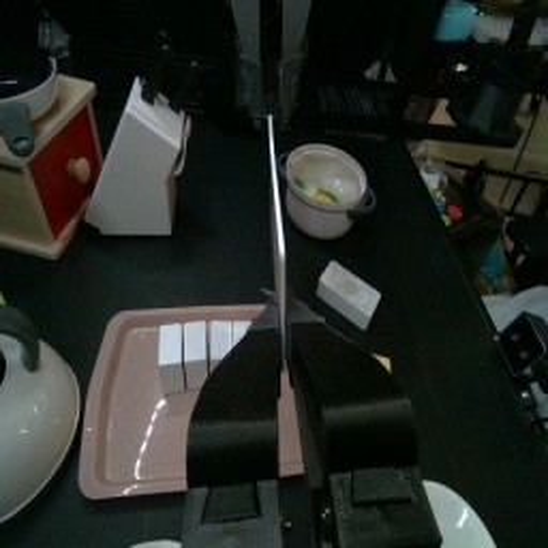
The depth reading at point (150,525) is 260 mm.
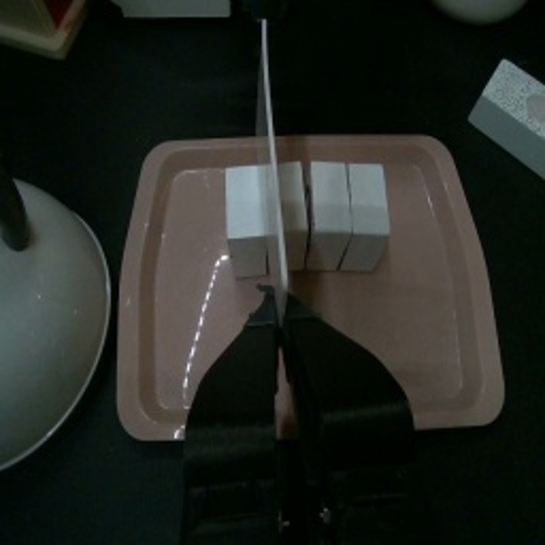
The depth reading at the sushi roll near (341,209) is 177 mm.
